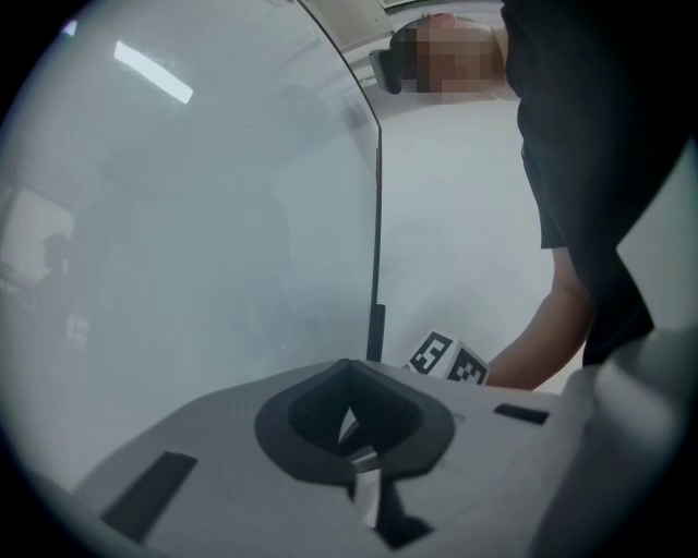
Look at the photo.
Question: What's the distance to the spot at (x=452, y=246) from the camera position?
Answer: about 57.5 cm

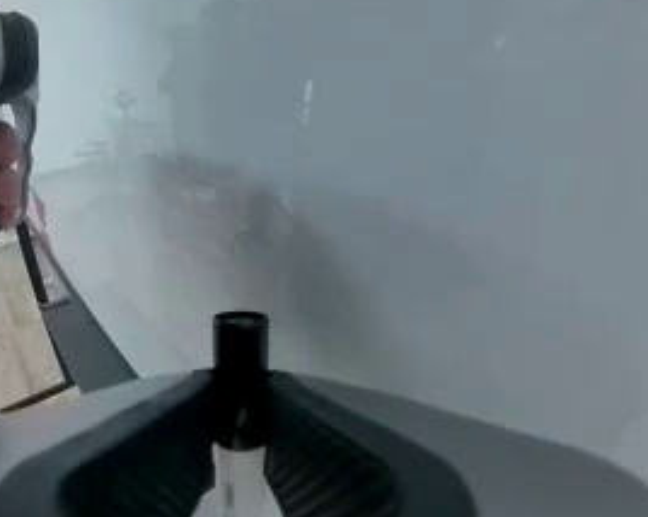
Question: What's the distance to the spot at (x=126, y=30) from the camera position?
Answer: about 15.6 cm

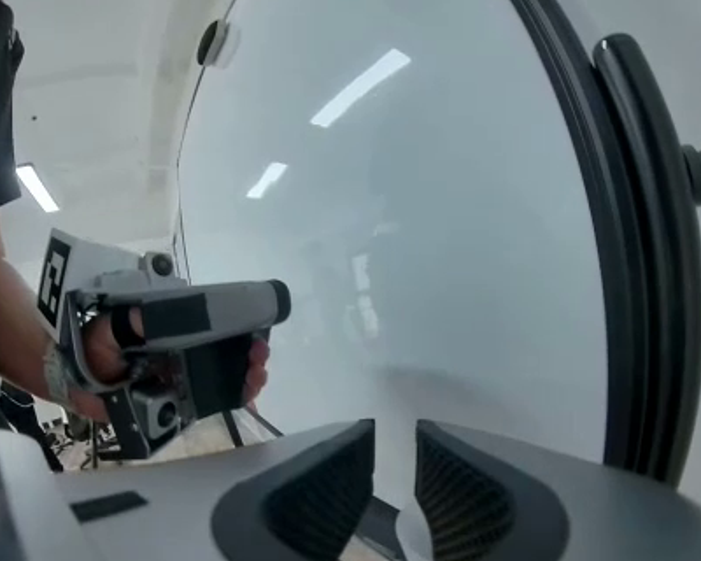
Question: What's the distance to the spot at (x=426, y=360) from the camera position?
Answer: about 17.0 cm

